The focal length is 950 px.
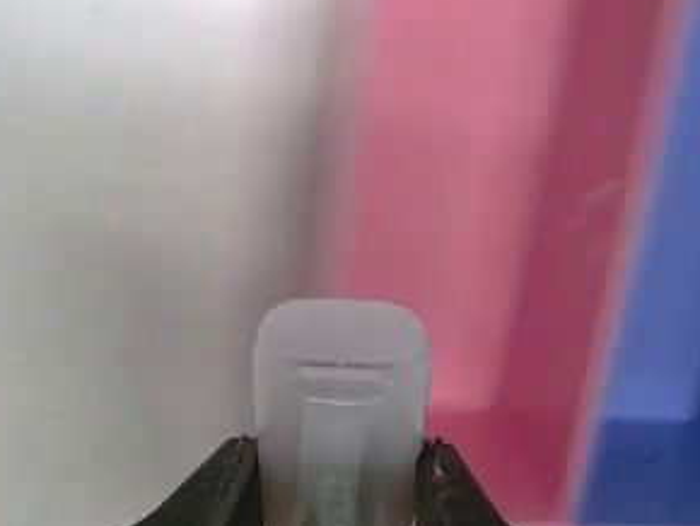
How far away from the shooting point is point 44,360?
29.6cm

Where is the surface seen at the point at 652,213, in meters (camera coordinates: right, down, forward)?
(0.098, -0.016, 0.305)

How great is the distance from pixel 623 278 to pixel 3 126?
6.97 inches

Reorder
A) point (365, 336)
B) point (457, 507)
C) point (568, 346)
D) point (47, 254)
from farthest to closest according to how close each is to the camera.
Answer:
point (47, 254) > point (568, 346) > point (365, 336) > point (457, 507)

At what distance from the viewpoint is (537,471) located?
0.269m

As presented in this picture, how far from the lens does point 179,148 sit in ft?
0.932

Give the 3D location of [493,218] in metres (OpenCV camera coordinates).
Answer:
(0.045, -0.013, 0.297)

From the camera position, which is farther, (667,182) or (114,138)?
(667,182)

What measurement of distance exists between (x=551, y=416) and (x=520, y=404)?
26 millimetres

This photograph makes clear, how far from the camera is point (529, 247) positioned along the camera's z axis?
300mm

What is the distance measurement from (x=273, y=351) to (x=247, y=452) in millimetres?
18

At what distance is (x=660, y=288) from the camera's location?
1.029 feet

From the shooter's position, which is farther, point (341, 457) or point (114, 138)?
point (114, 138)

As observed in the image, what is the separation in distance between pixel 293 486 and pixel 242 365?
0.174m

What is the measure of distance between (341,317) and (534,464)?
161 mm

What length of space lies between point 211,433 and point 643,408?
0.489 feet

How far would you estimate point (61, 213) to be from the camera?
285 mm

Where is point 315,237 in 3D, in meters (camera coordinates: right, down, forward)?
(-0.011, -0.007, 0.296)

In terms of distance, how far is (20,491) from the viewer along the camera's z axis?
1.008ft

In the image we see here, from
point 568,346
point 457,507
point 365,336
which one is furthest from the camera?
point 568,346

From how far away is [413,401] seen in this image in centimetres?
13.3

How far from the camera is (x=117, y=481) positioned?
12.22 inches

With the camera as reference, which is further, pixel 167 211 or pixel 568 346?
pixel 167 211
